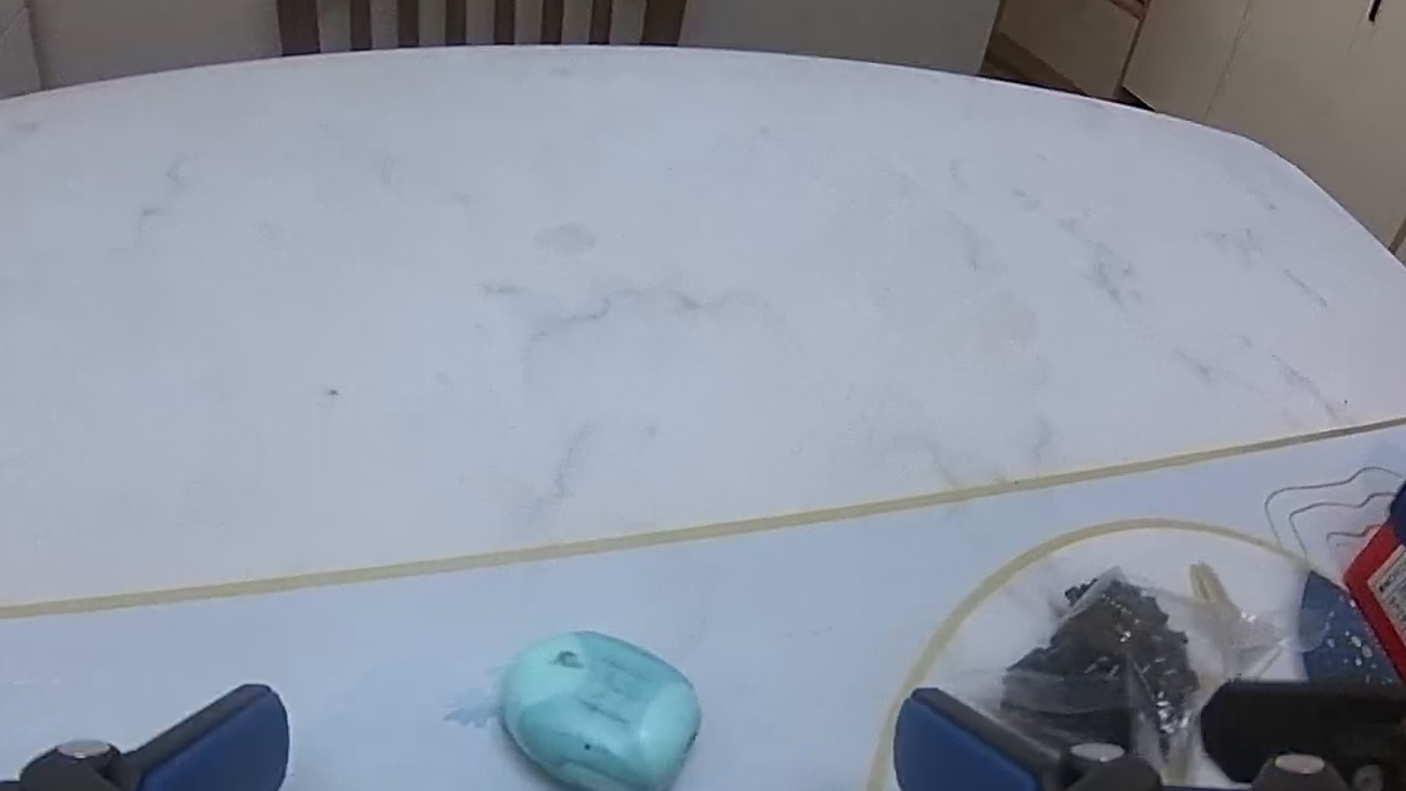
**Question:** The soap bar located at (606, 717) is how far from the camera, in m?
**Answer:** 0.171 m

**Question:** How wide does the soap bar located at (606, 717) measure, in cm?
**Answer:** 3.8 cm

